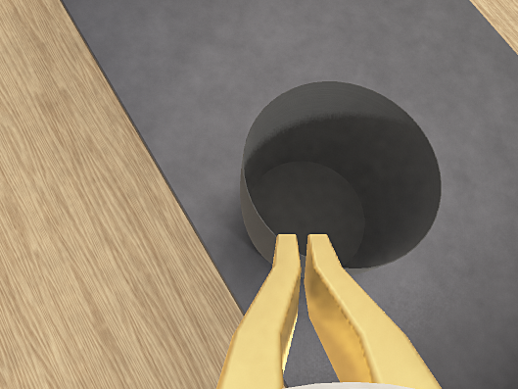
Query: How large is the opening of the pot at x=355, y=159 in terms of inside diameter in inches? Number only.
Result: 8.6
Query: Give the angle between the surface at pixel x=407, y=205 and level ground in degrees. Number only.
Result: 87
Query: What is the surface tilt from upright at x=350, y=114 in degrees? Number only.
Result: 2
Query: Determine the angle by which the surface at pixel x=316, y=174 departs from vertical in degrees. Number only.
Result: 90
